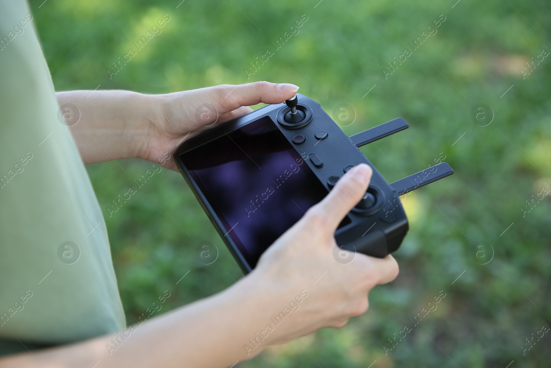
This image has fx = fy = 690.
Q: Would you say the spot at pixel (271, 260) lies more than 240 millimeters from where the camera is?
A: yes
Q: How far does the camera sit from the drone controller? (Unit: mm)
A: 566 millimeters
Q: checking depth order, the spot at pixel (232, 151) or the spot at pixel (527, 244) nearer the camera?
A: the spot at pixel (232, 151)
Q: Tell me how far into the scene the controller touchscreen sits, measured from the camera. (Unit: mm)
A: 572 millimeters
Q: Say the depth of the spot at pixel (291, 177). (Unit: mm)
A: 569 millimeters
Q: So how far is the controller touchscreen at (254, 184) from the drone controller at (291, 180)? (Unit: mm)
A: 32 millimeters
Q: Roughly how far is the spot at pixel (527, 244) from the spot at pixel (271, 260) in the actual scene? (Unit: mm)
A: 470 millimeters
Q: Tell me the distance between the spot at pixel (232, 151) and the spot at pixel (291, 177). (Unit: mm)
A: 62 millimeters
